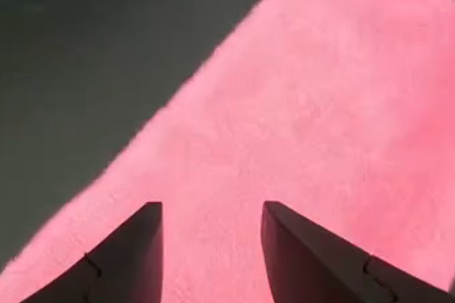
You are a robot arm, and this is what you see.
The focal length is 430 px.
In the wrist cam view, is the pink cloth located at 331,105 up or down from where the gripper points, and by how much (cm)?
Up: 0.6 cm.

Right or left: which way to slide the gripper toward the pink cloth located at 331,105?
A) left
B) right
B)

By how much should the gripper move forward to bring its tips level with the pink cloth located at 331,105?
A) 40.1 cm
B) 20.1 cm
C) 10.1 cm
C)

